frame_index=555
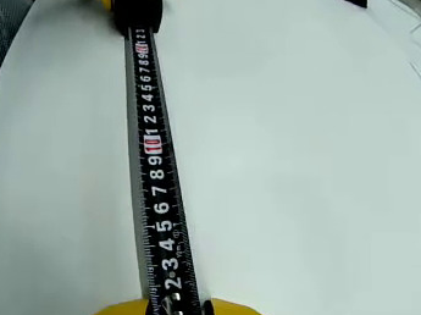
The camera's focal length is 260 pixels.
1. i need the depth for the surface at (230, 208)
About 0.153 m.
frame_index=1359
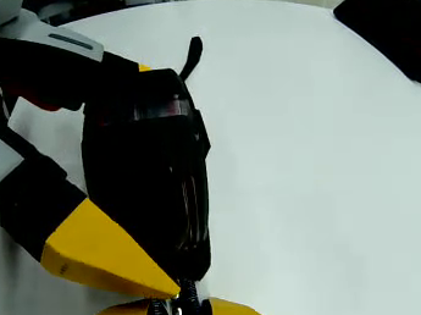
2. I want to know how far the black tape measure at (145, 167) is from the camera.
About 0.081 m.
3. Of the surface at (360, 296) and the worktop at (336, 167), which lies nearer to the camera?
The surface at (360, 296).
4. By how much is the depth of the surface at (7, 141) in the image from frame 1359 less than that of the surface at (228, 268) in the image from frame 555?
0.065 m.
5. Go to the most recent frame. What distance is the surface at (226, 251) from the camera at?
About 0.140 m.
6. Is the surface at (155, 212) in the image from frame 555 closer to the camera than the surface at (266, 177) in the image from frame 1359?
Yep.
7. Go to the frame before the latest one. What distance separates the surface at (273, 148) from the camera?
About 0.180 m.
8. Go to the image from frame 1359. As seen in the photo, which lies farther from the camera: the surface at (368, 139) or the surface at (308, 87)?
The surface at (308, 87).
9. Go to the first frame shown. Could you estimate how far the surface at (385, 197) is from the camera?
About 0.180 m.
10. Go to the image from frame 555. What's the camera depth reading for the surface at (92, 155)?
About 0.154 m.
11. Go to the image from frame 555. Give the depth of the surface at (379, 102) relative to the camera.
About 0.242 m.
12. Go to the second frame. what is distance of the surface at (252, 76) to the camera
About 0.248 m.
